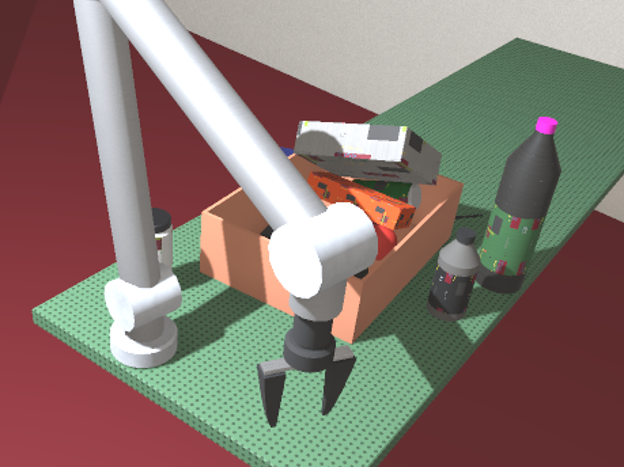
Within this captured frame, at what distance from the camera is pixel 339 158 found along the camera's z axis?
1.310 m

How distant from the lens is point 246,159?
773 mm

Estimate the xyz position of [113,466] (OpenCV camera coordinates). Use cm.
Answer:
(-52.3, 61.4, 197.8)

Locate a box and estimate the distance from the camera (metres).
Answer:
(363,198), 1.310 metres

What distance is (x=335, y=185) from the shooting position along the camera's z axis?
4.366ft

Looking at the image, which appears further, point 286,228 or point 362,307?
point 362,307

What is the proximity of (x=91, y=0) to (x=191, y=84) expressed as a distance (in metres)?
0.192

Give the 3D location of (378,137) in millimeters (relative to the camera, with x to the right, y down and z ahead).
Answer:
(109, -157, 1269)

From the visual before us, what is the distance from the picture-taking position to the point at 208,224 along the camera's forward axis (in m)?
1.248

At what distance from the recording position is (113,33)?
0.909m

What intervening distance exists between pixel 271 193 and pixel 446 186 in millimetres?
745

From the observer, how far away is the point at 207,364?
111.8 centimetres

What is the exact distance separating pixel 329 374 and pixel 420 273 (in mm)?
545

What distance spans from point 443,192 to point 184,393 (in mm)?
653

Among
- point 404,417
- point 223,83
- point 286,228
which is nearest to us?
point 286,228

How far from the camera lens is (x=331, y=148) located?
4.294 ft

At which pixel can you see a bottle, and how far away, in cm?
[454, 277], 122.5 cm

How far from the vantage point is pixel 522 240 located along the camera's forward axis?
1.297m

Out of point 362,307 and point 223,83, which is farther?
point 362,307
